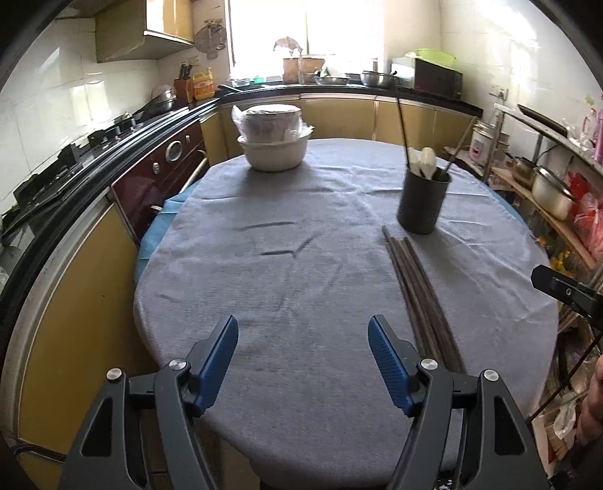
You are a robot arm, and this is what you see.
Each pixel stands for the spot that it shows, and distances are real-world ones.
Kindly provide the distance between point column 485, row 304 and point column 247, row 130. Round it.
57 centimetres

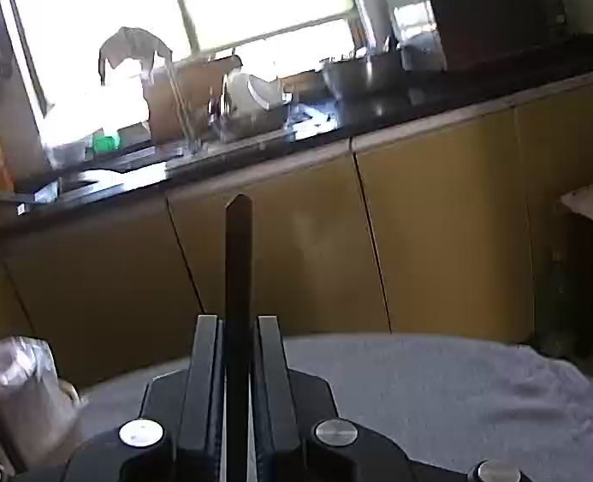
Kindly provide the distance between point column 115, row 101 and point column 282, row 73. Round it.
58 centimetres

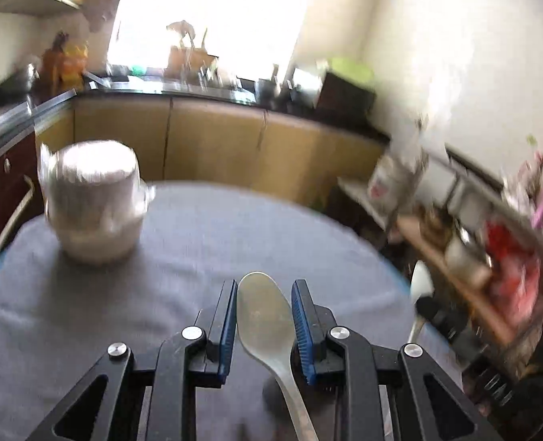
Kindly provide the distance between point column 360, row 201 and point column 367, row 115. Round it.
77 centimetres

